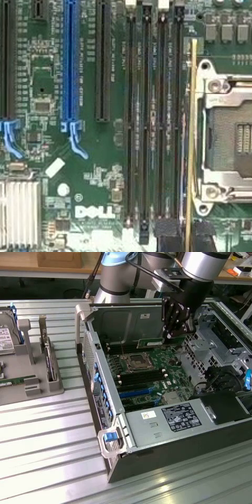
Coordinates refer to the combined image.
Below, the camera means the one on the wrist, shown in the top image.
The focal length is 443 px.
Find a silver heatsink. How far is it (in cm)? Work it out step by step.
Position in the image: (3, 213)
Edge pixels: (4, 180), (4, 248)
Span in pixels = 248 - 180 = 68 px
Physical span ≈ 4.4 cm
Distance from the camera = focal length × physical span / span in pixels = 443 × 4.4 / 68 = 28.7 cm
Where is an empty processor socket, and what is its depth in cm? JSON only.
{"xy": [247, 135], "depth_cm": 29.1}
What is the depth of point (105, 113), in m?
0.285
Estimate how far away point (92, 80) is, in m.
0.289
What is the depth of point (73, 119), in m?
0.281
